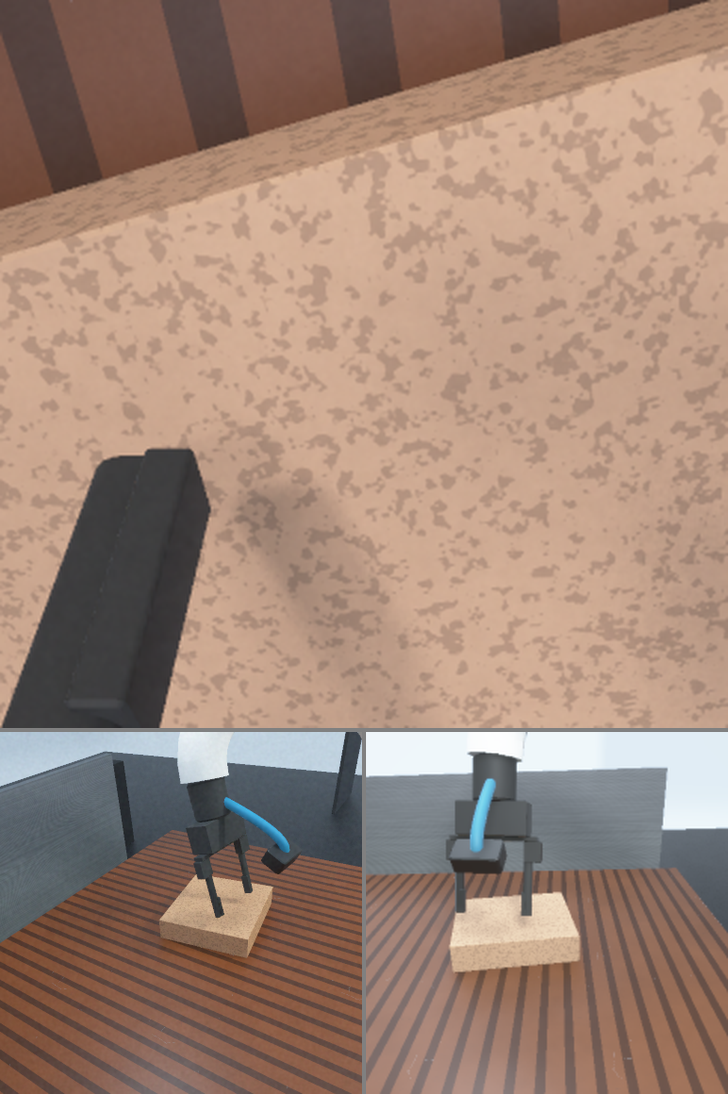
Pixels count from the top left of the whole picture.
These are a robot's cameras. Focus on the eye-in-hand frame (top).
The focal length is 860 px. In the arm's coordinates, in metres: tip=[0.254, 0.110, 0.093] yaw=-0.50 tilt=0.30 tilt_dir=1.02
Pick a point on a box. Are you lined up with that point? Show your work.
Box: at (422, 444)
Spot straight below the gripper: (503, 389)
Offset right in the picture: about -0.012 m
Offset up in the picture: about -0.010 m
Picture right, in the arm's axes = (cos(yaw), sin(yaw)) = (cos(-0.50), sin(-0.50)) = (0.878, -0.479)
Picture up, in the arm's axes = (-sin(yaw), cos(yaw)) = (0.479, 0.878)
Move = offset right * picture right + offset up * picture up = -0.012 * (0.878, -0.479) + (-0.010) * (0.479, 0.878) = (-0.015, -0.003) m
Goal = tip + move = (0.254, 0.110) + (-0.015, -0.003) = (0.239, 0.107) m
Length of the move = sqrt((-0.015)^2 + (-0.003)^2) = 0.015 m
Lined up (within 0.02 m)? 0.015 < 0.02, so yes
